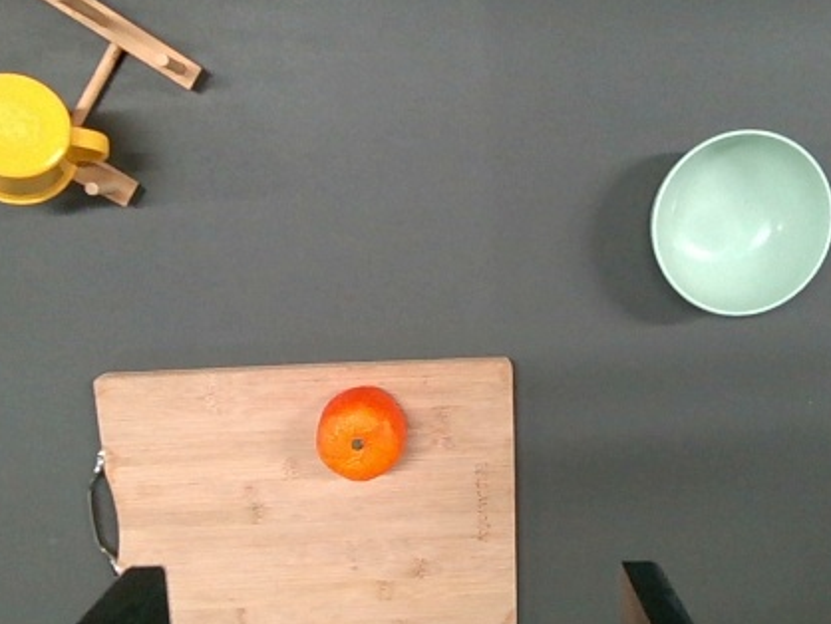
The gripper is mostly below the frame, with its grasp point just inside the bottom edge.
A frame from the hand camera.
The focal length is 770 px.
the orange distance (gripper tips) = 405 mm
